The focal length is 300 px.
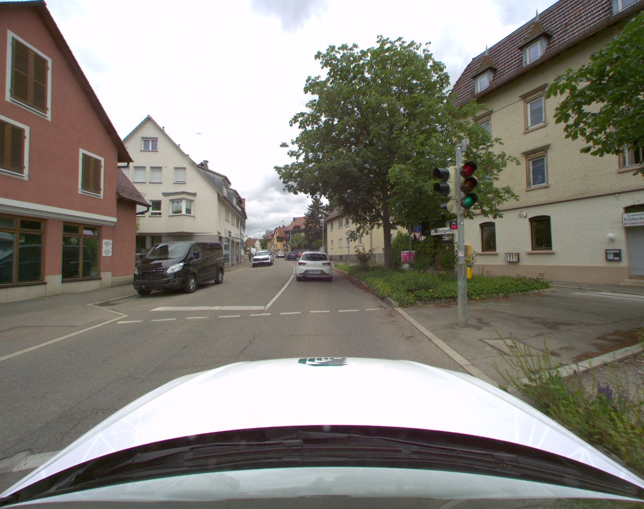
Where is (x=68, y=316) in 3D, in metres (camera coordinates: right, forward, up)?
(-5.90, 6.85, -1.42)

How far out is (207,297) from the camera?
30.5 feet

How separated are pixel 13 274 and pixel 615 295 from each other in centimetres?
1971

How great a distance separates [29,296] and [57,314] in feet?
12.6

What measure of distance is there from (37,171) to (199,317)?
27.0 ft

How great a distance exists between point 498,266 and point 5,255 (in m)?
22.7

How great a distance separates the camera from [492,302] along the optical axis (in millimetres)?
8091

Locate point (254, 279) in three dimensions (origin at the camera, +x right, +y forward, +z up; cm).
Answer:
(-348, 1511, -126)

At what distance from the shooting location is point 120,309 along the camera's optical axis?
795 centimetres

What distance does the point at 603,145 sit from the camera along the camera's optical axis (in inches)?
211

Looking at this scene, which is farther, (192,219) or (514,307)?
(192,219)

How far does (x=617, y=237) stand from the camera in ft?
44.3

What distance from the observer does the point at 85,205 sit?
11.3 meters

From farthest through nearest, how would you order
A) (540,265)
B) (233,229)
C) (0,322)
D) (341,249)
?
(341,249) > (233,229) > (540,265) > (0,322)

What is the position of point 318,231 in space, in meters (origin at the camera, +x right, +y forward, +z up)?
(-0.81, 57.63, 4.40)

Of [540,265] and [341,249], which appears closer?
[540,265]

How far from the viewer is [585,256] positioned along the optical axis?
575 inches

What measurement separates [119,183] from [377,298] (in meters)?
13.1

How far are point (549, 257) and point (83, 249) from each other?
22029mm

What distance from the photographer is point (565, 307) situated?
7.61m

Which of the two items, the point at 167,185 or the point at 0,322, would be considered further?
the point at 167,185

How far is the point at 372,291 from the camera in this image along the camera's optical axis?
414 inches

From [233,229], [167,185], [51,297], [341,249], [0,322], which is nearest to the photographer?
[0,322]
